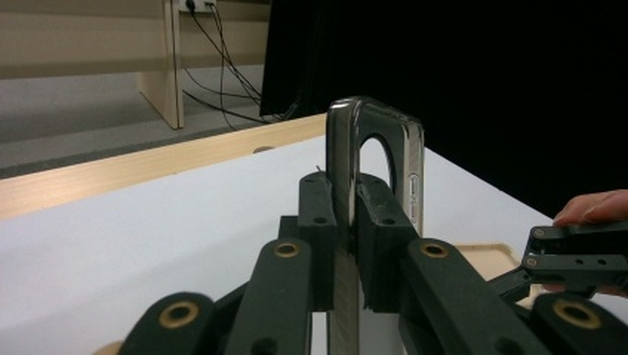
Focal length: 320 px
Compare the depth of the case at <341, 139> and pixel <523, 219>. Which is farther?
Pixel <523, 219>.
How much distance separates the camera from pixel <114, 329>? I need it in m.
0.235 m.
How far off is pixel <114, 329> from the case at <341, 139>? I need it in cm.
23.7 cm.
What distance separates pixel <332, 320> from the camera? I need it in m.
0.102 m.
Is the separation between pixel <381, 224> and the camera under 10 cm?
Yes.
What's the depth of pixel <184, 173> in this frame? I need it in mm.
397 mm.
